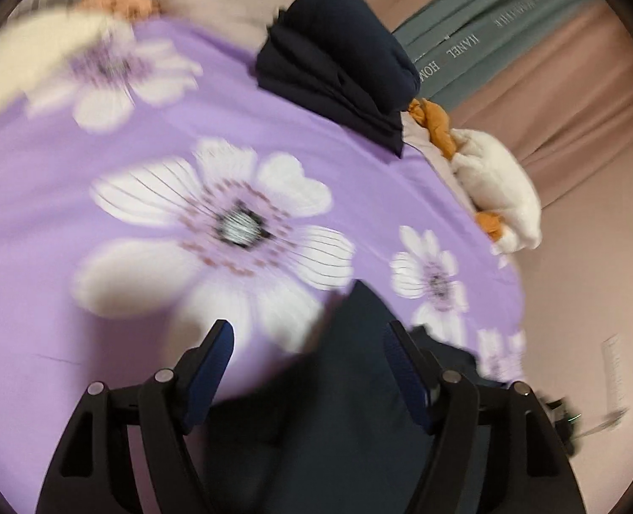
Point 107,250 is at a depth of 0.13 metres.
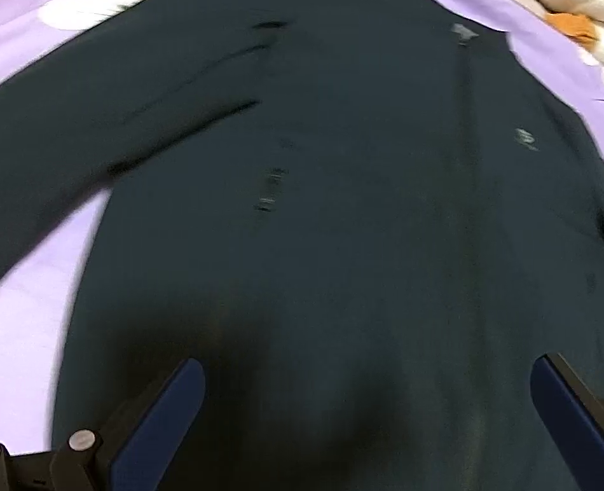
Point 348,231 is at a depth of 0.26 metres.
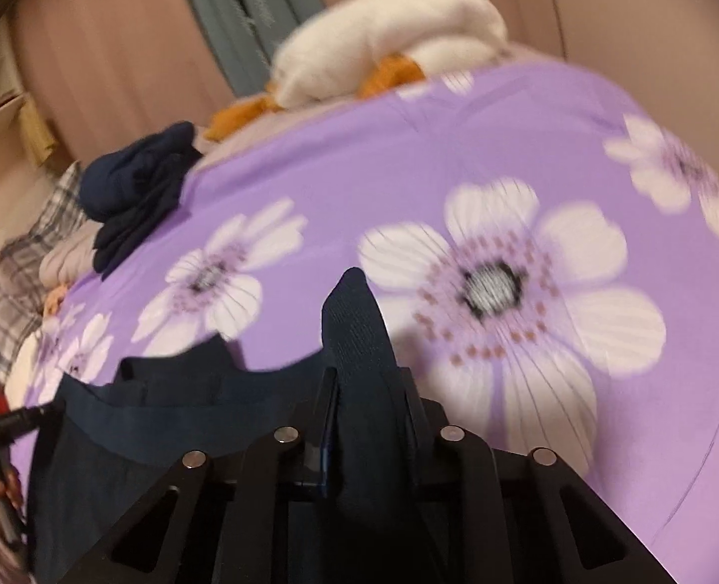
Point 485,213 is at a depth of 0.24 metres.
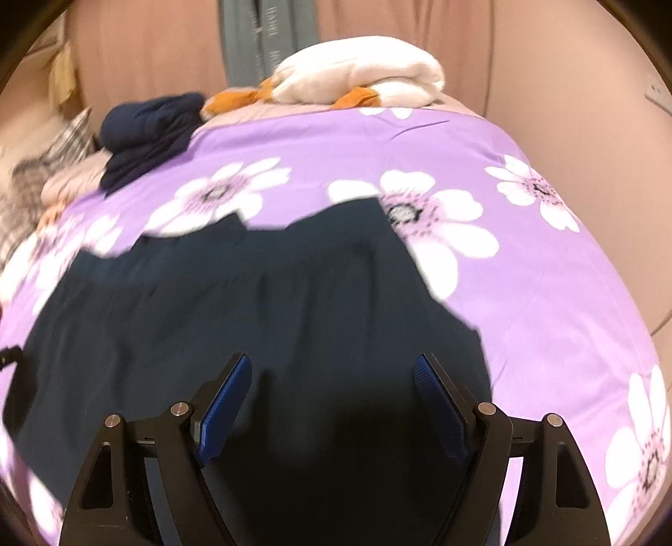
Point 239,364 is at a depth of 0.10 metres.
